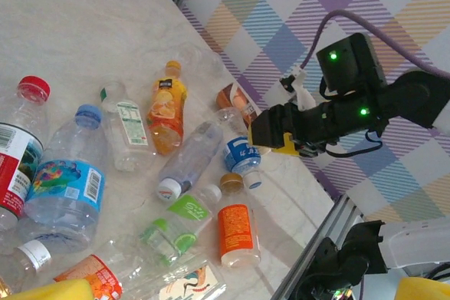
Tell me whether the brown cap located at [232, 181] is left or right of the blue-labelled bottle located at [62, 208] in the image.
Right.

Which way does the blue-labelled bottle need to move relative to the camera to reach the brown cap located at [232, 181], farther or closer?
Farther.

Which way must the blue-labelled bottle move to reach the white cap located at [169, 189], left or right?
Right.

